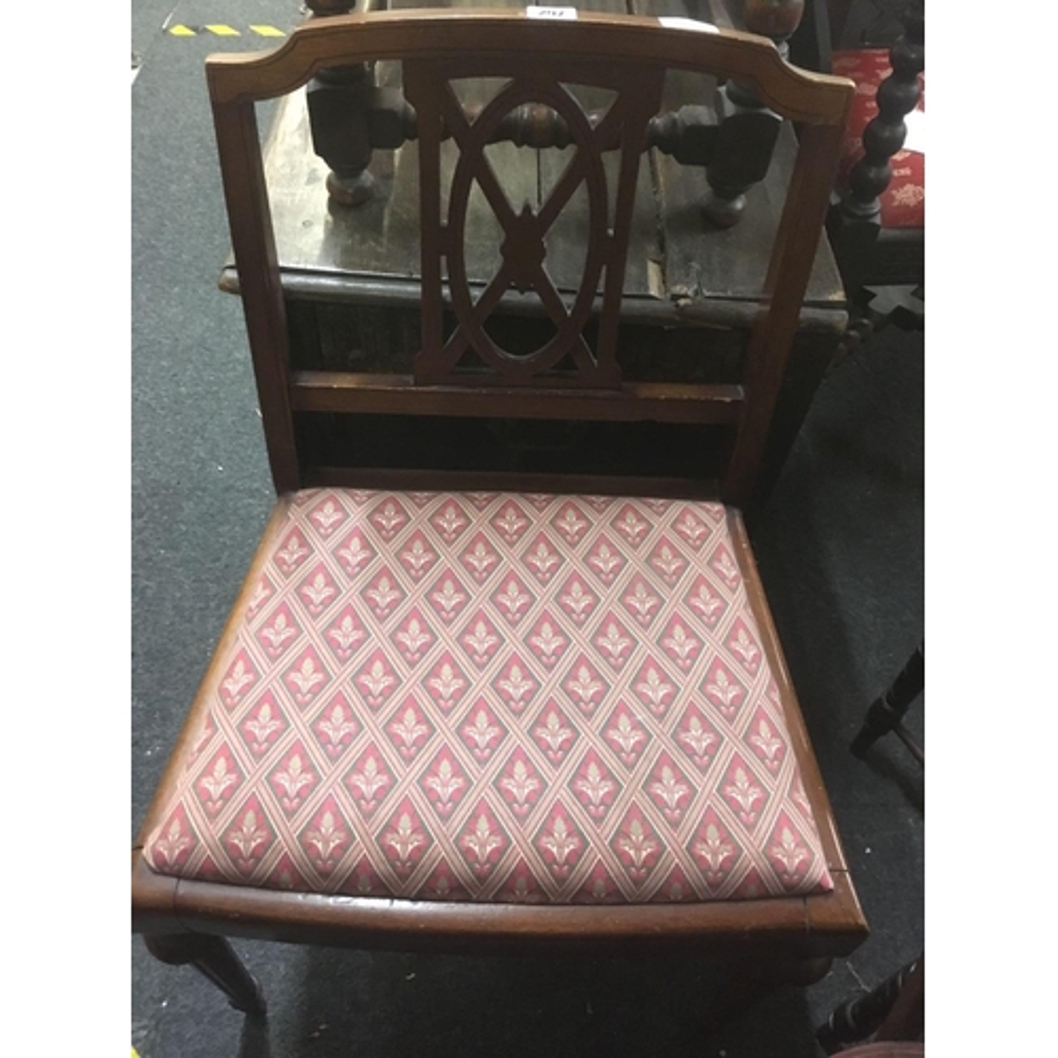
Tell me the distance between the camera and point column 764, row 337. -> 1133 mm
Can you measure the seat cushion located at column 494, row 712 to point column 246, row 682? -> 190 mm
how far away is the seat cushion located at column 494, row 712 from the camera in this shot -> 1076 mm
What margin of depth does point column 894, row 117 have over point column 246, row 682? -> 360 mm
Is the chair leg located at column 894, row 709 nearer the camera than the wooden chair located at column 496, row 595, or is it the reverse? -> The wooden chair
What is the depth value of point column 572, row 519? -> 1195 mm
